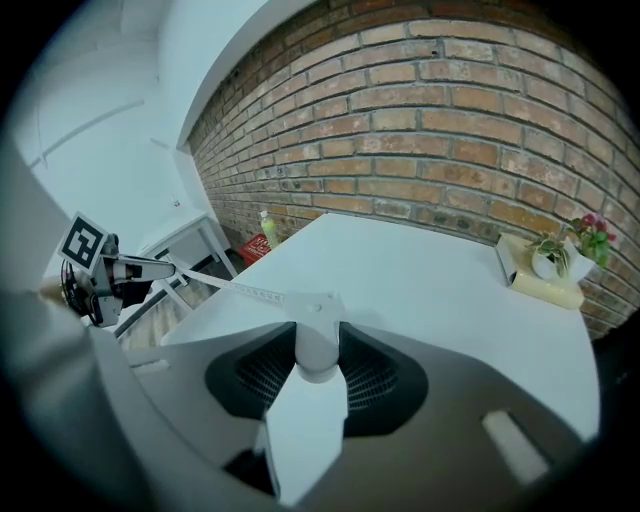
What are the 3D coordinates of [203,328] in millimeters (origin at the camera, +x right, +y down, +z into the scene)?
(-217, 143, 219)

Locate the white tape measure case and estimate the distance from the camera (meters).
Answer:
(314,318), 0.113 meters

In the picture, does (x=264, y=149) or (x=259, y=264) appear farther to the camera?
(x=264, y=149)

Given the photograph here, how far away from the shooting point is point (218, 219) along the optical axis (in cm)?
149.1

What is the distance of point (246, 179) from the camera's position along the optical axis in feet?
2.454

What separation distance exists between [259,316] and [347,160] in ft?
1.465

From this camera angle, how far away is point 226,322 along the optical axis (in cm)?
23.0

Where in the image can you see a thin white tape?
(227, 285)

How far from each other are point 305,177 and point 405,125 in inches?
14.24

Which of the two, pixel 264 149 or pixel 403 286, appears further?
pixel 264 149

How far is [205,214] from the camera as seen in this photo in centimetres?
88.2

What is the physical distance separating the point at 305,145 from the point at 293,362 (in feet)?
1.825

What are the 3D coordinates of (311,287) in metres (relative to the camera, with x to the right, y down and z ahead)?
(-0.018, 0.068, 0.277)

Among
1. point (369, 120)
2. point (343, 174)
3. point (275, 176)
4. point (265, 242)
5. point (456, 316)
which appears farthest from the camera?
point (265, 242)

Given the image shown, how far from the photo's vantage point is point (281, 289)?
0.282 meters

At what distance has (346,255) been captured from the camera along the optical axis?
33.5 centimetres

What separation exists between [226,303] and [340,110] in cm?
54.3

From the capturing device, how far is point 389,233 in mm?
378

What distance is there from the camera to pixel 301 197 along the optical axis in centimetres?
58.5
